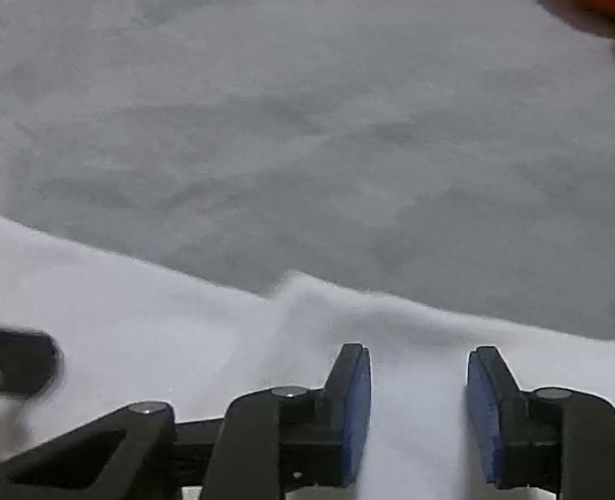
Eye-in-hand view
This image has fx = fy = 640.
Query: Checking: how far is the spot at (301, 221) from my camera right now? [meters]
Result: 0.231 m.
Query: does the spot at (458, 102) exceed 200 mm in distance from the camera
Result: Yes.
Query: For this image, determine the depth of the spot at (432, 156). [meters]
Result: 0.253 m.
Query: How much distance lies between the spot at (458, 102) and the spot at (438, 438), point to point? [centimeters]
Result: 17.4 cm.
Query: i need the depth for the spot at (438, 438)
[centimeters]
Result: 15.9 cm.
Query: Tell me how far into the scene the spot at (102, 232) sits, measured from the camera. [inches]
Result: 9.3 in.
